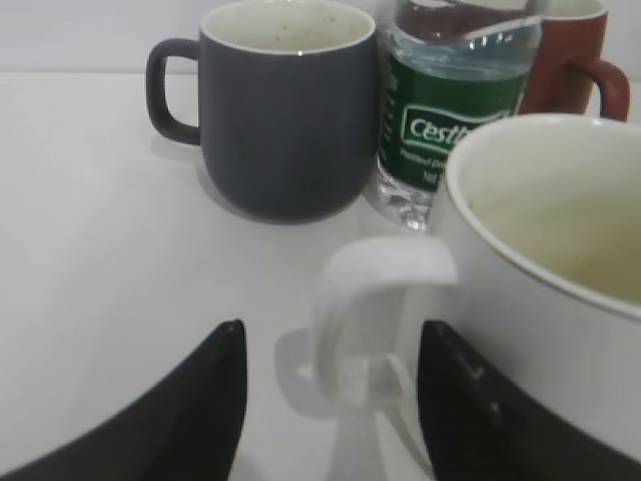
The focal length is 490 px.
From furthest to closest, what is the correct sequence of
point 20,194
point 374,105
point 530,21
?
point 20,194 > point 374,105 > point 530,21

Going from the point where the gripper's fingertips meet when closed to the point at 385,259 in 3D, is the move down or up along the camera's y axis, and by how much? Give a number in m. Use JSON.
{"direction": "up", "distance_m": 0.023}

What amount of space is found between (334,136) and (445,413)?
140 millimetres

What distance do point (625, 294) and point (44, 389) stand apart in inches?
7.62

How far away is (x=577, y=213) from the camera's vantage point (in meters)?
0.162

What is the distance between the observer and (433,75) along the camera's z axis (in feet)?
0.643

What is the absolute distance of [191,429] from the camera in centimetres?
7.7

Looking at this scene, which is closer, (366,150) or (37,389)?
(37,389)

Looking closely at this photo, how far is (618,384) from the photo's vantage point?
9.9 cm

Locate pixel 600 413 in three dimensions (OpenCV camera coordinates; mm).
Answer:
(58, 39, 103)

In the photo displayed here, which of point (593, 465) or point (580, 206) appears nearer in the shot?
point (593, 465)

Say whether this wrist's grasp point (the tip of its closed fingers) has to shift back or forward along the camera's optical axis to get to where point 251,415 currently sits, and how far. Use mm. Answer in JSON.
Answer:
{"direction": "forward", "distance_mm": 42}

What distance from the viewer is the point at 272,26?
25.4 centimetres

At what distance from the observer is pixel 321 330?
0.432ft

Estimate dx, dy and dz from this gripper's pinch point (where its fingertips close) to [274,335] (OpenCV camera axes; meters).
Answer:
(-0.020, 0.011, 0.068)

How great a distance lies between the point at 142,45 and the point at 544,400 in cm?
36.7

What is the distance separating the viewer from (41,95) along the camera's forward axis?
1.135 ft

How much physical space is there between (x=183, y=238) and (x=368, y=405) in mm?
116

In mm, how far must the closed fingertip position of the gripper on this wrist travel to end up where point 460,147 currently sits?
67

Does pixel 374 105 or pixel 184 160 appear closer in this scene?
pixel 374 105

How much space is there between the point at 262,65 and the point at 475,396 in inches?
5.90

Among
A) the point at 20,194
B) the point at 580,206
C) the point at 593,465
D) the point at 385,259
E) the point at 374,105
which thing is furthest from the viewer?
the point at 20,194

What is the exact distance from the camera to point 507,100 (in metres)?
0.200

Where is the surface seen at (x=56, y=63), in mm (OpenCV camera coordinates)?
(-201, -122, 379)

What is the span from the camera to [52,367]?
0.176 metres

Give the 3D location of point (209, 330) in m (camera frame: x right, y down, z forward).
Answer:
(-0.043, 0.041, 0.190)

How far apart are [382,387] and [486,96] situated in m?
0.118
